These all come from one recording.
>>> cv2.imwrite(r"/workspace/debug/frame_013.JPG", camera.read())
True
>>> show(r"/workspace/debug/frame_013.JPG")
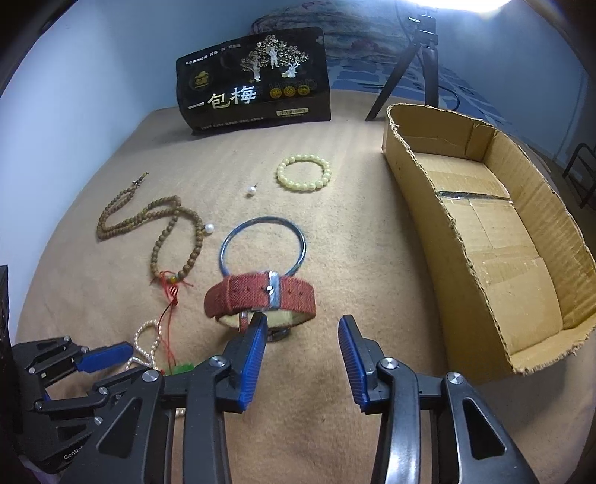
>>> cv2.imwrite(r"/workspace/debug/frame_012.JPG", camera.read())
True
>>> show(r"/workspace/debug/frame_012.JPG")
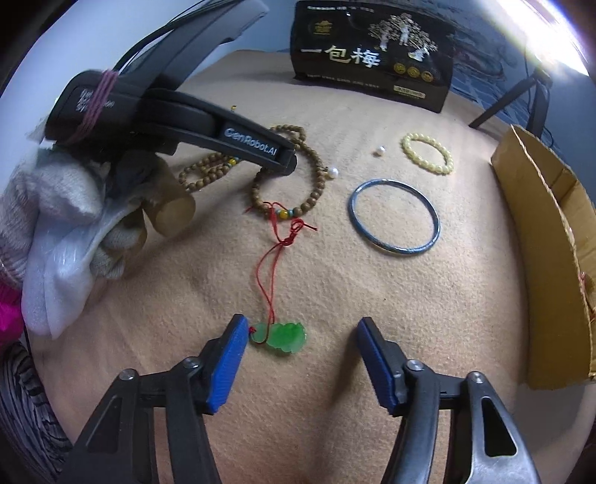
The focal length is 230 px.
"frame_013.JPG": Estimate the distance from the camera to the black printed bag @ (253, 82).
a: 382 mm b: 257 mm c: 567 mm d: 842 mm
b
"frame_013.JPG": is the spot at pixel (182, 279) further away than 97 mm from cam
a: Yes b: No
a
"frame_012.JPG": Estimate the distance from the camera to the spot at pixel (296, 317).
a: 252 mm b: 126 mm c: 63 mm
b
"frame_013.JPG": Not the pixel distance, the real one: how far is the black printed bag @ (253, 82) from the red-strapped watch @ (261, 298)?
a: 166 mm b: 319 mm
b
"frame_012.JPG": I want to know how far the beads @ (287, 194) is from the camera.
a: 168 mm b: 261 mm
a
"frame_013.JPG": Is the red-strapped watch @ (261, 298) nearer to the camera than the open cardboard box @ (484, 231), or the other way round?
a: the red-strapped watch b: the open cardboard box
a
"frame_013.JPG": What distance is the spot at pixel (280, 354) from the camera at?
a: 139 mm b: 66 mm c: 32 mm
a
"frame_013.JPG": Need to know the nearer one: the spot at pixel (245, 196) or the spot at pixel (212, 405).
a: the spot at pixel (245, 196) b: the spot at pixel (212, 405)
b
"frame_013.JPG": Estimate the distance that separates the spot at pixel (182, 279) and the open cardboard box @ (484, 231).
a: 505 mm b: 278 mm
b
